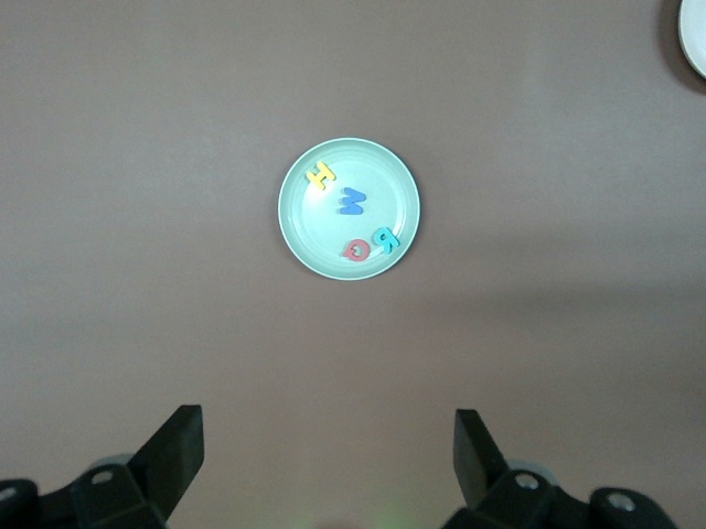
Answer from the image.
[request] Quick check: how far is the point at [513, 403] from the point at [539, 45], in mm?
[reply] My estimate is 527 mm.
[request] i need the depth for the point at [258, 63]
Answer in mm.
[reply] It's about 596 mm away.
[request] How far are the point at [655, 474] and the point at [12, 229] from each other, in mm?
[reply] They're about 1079 mm apart.
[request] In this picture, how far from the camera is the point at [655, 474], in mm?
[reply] Estimated at 684 mm.
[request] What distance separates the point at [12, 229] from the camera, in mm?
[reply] That's 643 mm.
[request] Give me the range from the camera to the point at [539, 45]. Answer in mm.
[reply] Roughly 583 mm from the viewpoint.
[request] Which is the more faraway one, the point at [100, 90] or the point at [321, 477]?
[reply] It would be the point at [321, 477].
